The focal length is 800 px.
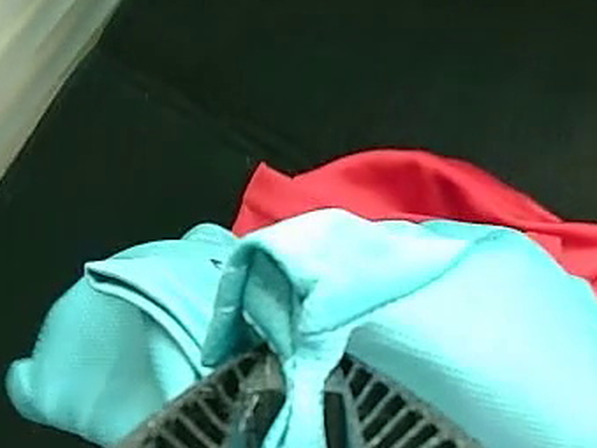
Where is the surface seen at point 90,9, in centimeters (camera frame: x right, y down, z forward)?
(-10.7, -11.1, 43.5)

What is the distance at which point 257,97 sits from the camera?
385 millimetres

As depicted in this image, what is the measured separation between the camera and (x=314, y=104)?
37.4 cm

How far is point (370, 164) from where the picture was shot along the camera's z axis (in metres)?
0.32

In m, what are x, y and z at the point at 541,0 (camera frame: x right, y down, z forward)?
(0.108, -0.099, 0.352)

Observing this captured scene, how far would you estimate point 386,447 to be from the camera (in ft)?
0.35

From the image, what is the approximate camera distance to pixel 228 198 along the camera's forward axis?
0.37 meters

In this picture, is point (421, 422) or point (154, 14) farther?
point (154, 14)

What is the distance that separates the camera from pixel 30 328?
1.253 ft

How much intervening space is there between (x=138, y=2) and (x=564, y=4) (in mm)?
214

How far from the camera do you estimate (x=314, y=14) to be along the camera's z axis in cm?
38.9

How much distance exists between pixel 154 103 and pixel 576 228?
216 millimetres

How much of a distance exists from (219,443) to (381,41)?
28.9cm

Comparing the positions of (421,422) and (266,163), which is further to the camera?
(266,163)

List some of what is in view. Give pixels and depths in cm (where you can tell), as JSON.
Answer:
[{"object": "red shirt", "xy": [560, 228], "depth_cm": 29.0}, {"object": "teal shirt", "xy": [458, 357]}]

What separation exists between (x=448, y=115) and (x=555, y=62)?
0.05 m

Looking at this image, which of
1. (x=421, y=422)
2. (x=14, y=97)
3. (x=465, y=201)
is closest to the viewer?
(x=421, y=422)

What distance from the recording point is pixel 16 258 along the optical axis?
1.309 ft
